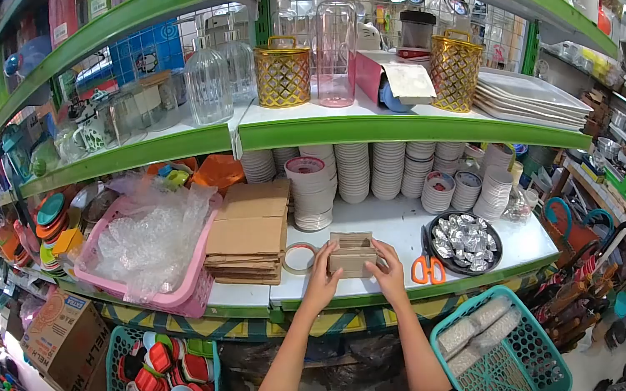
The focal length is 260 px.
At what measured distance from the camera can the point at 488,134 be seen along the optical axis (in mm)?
373

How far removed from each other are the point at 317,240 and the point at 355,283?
15.4 centimetres

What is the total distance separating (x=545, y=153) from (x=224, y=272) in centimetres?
318.0

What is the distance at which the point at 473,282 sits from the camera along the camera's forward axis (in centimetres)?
59.3

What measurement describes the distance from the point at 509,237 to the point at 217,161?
0.925m

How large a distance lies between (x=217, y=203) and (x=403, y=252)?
18.50 inches

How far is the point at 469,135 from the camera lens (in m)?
0.382

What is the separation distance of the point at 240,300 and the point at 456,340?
0.534 meters

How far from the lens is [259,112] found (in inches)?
16.52

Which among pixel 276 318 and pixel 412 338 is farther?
pixel 276 318

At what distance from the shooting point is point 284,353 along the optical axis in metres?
0.396

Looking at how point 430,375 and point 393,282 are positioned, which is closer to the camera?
point 430,375

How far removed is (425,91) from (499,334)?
628mm

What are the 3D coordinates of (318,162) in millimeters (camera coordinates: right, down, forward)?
(13, -78, 605)

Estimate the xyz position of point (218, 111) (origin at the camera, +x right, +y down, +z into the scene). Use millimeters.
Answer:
(-159, -138, 388)

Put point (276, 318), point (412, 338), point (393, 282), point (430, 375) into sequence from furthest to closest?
point (276, 318) > point (393, 282) > point (412, 338) > point (430, 375)

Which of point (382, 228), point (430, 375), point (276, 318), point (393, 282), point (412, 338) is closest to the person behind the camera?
point (430, 375)

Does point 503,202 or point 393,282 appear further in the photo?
point 503,202

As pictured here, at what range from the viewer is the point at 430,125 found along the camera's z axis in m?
0.377

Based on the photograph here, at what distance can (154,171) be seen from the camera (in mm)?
742

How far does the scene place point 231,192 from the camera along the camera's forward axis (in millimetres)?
596

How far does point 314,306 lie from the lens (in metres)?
0.462

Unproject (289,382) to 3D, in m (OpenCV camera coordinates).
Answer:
(-0.051, 0.331, 0.364)
